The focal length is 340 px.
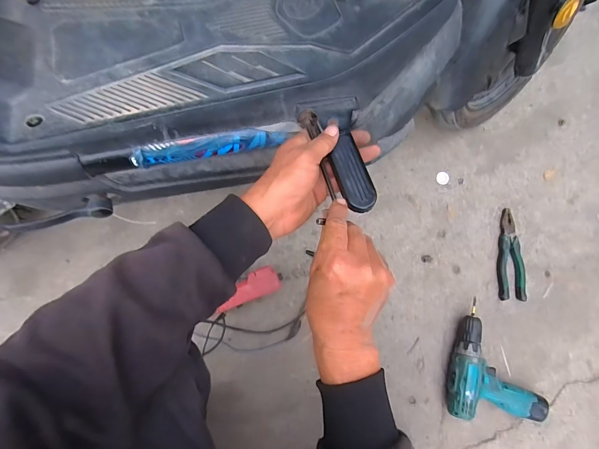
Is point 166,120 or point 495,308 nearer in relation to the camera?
point 166,120

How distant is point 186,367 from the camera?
0.372m

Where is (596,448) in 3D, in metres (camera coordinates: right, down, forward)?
(0.590, 0.445, 0.631)

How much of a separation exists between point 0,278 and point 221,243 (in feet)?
1.964

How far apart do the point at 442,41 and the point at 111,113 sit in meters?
0.366

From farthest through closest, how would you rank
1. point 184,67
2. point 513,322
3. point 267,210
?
point 513,322
point 184,67
point 267,210

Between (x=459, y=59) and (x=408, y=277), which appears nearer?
(x=459, y=59)

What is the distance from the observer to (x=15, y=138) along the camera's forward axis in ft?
1.125

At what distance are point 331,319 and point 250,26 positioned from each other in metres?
0.348

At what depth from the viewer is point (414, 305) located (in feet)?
2.206

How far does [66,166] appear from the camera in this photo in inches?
14.57

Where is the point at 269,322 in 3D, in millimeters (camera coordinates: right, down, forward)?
(-56, 191, 664)

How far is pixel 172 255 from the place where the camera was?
0.960ft

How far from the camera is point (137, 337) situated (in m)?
0.263

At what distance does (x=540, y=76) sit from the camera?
74.5 cm

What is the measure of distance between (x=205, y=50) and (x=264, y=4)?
10.1 cm

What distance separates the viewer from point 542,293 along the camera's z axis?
67.7 centimetres

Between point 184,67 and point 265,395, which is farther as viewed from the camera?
point 265,395

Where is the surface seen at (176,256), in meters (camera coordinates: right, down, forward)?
(-0.101, 0.027, 0.292)

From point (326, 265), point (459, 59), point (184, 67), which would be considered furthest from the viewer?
point (459, 59)

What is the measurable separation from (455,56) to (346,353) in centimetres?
44.7

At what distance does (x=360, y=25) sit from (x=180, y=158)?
0.256 meters

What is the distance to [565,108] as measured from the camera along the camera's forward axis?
73.1cm
